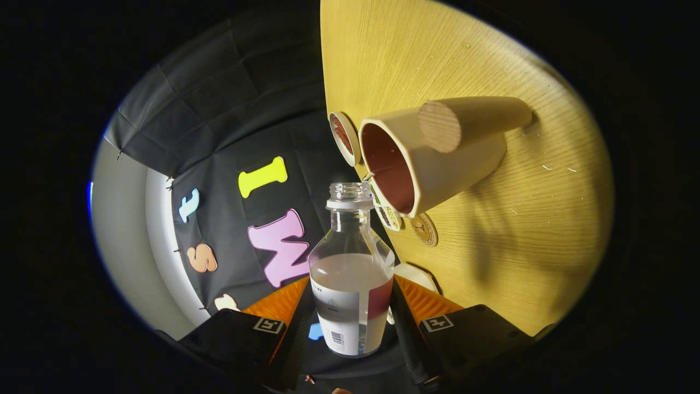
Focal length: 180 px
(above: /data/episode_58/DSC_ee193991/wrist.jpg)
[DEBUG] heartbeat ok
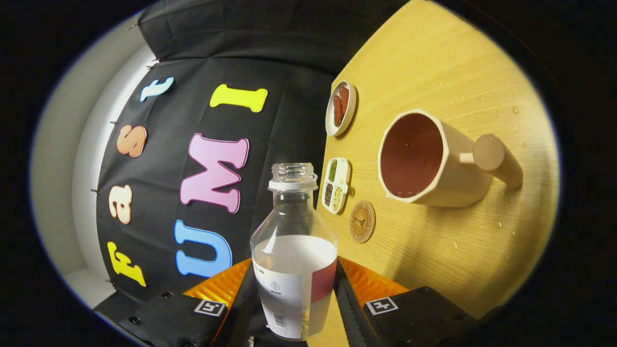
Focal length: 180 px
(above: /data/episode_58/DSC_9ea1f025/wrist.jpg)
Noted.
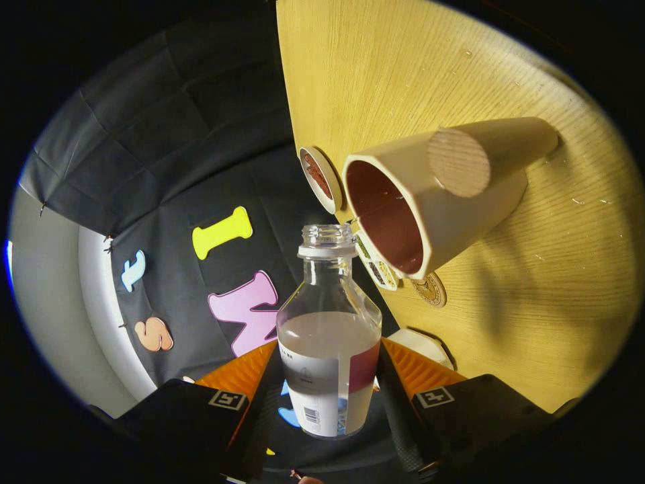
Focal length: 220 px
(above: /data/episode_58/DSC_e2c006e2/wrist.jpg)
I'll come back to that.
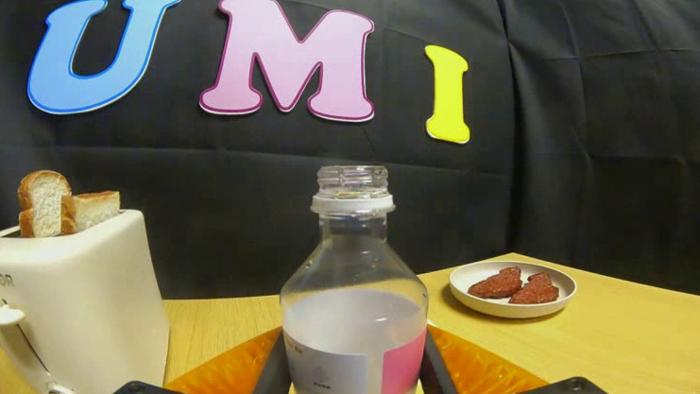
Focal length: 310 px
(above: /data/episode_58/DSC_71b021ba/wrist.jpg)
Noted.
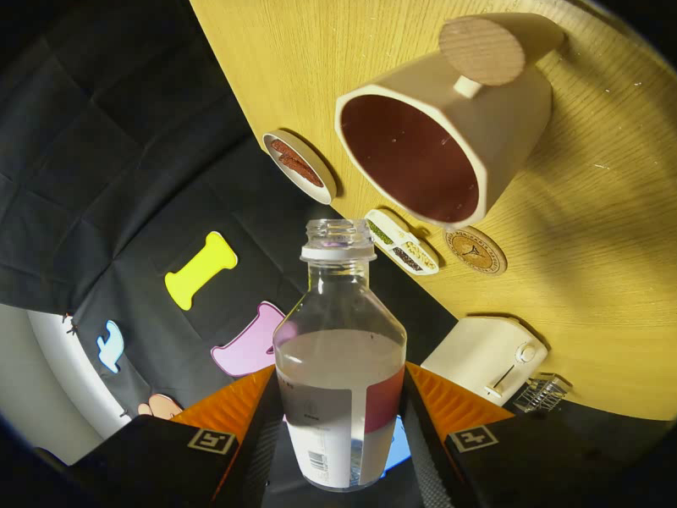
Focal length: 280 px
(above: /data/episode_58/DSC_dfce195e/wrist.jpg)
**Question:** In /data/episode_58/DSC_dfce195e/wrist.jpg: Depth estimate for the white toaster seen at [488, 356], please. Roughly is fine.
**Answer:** About 392 mm from the camera.

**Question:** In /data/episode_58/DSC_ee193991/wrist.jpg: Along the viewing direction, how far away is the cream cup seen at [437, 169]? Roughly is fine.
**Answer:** The cream cup seen at [437, 169] sits about 89 mm away.

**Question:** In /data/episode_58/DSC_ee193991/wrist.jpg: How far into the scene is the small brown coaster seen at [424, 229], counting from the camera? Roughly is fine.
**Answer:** Approximately 357 mm.

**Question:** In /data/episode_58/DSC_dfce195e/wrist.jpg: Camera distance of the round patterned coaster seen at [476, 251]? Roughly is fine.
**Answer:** Roughly 339 mm from the viewpoint.

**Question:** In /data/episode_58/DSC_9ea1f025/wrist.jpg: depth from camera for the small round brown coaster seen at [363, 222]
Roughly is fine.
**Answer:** Depth: 357 mm.

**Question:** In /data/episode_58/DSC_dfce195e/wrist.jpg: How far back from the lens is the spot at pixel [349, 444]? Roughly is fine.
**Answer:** About 101 mm from the camera.

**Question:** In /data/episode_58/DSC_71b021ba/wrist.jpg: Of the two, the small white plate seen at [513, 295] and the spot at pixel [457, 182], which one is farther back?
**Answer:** My answer is the spot at pixel [457, 182].

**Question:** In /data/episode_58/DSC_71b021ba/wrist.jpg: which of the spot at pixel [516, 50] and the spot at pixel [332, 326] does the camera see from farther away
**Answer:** Looks like the spot at pixel [516, 50].

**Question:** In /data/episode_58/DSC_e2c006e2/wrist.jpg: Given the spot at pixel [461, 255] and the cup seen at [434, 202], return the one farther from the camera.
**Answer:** That's the spot at pixel [461, 255].

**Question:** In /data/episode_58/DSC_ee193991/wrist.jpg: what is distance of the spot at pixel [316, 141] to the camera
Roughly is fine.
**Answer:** Maybe 886 mm.

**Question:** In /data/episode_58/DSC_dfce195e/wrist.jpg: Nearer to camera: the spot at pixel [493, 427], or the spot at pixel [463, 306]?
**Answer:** The spot at pixel [493, 427] is closer.

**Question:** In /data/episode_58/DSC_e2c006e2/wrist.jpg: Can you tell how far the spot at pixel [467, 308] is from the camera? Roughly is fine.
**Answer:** Looks like 252 mm.

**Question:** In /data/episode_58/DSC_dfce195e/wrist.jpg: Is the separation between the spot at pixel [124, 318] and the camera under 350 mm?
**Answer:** no

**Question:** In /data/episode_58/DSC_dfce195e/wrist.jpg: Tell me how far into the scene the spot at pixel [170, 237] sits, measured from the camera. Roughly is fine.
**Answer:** About 908 mm from the camera.

